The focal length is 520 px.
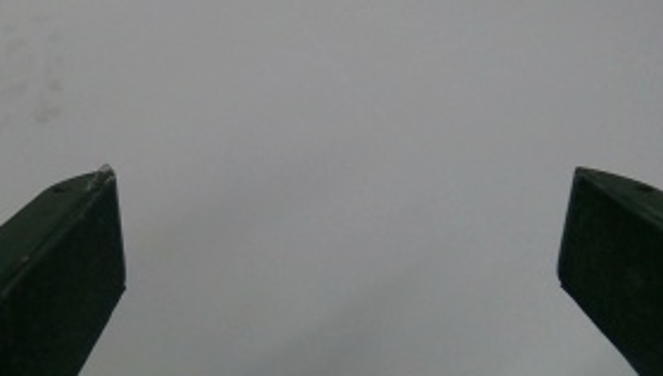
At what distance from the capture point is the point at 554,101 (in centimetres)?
24.2

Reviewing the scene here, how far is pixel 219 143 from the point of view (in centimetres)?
22.2

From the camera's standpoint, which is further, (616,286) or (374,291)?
(374,291)

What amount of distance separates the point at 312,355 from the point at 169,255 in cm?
6.4

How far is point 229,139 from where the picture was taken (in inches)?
8.82

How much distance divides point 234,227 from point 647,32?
23.6cm

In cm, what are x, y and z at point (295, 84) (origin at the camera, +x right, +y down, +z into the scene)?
(-1.8, -5.0, 24.9)

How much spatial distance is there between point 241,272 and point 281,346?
3.1 centimetres

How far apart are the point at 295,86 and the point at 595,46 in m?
0.15

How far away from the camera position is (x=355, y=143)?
22.3 centimetres

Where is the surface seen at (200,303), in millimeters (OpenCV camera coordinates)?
(-45, 39, 174)

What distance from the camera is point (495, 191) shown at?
0.678 feet

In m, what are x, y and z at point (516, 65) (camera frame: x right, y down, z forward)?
(0.090, -0.060, 0.258)

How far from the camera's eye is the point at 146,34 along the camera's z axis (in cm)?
27.5

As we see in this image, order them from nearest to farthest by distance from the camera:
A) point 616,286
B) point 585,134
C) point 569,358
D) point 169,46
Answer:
point 616,286 → point 569,358 → point 585,134 → point 169,46

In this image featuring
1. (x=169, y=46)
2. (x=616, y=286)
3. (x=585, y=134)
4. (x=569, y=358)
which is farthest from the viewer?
(x=169, y=46)

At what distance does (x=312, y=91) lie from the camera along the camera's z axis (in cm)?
24.5

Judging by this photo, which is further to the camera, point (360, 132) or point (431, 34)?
point (431, 34)

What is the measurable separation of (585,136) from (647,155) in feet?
0.08

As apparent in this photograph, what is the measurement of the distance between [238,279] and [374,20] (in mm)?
172

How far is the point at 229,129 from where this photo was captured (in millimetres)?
228

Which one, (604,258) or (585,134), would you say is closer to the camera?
(604,258)

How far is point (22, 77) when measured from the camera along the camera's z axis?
25.1 cm
